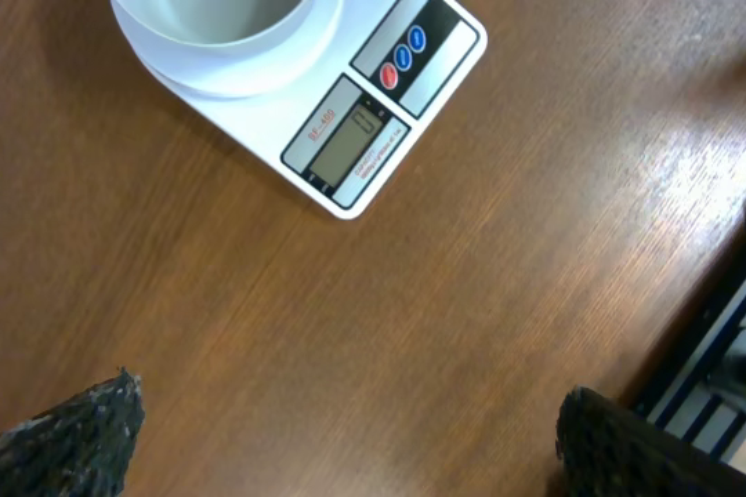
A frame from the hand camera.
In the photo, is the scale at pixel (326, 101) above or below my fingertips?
above
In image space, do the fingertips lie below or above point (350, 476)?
above
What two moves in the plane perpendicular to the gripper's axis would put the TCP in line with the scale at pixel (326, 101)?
left 0.019 meters; up 0.032 meters
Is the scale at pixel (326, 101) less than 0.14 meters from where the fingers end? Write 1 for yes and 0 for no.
0
